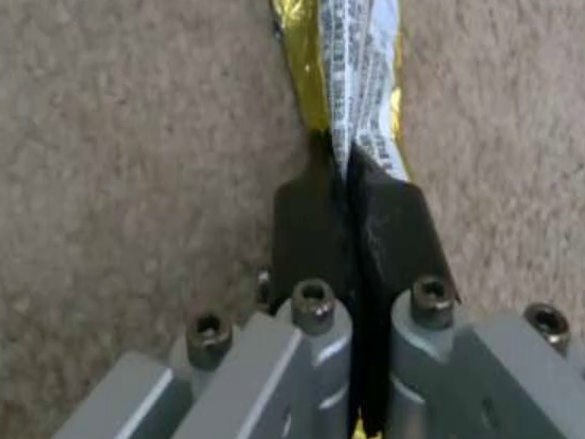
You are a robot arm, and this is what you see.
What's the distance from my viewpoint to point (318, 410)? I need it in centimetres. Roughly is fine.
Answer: 9 centimetres
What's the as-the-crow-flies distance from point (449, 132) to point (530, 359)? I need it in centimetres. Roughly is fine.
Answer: 9 centimetres
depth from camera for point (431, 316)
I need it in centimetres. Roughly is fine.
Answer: 9 centimetres
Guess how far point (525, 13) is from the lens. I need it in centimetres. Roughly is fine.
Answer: 16 centimetres
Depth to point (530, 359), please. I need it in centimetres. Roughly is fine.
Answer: 7 centimetres
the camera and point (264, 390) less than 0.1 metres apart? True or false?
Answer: true
